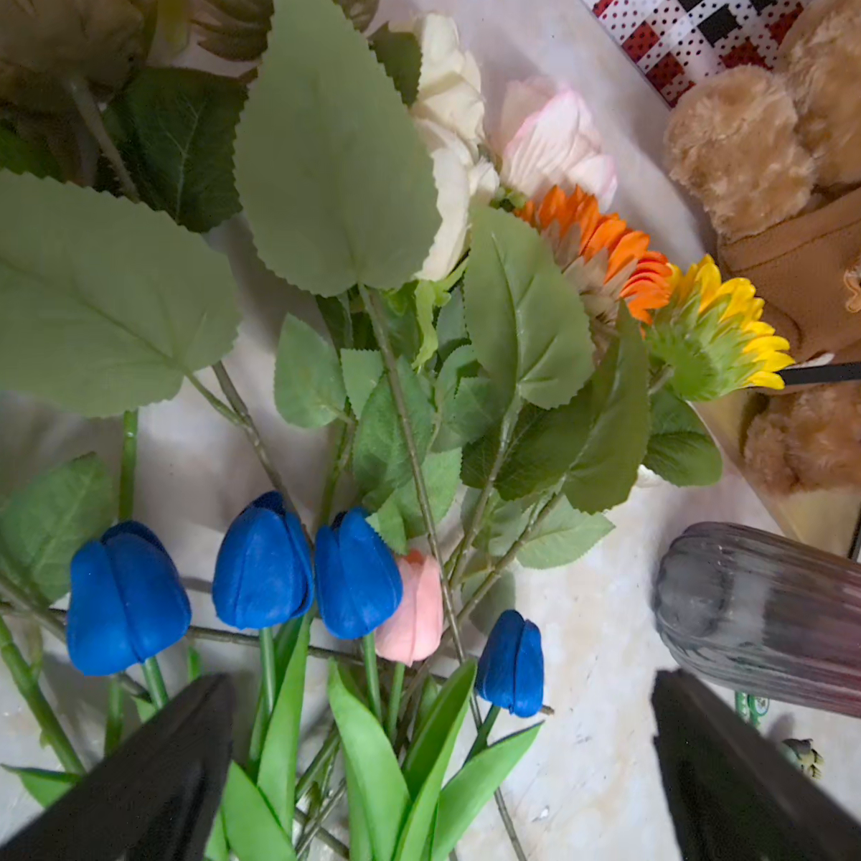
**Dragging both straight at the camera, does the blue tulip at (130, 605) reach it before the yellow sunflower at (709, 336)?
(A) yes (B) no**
A

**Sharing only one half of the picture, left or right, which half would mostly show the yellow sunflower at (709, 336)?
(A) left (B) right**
B

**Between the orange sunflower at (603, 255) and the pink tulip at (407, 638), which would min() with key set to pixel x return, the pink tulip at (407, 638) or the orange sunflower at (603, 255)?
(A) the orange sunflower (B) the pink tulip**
B

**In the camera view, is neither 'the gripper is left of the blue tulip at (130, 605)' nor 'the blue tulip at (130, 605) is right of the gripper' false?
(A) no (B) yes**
A

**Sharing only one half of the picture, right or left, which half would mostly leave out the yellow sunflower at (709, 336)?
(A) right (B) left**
B

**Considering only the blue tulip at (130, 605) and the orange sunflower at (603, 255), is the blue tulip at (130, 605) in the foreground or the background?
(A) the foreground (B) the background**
A

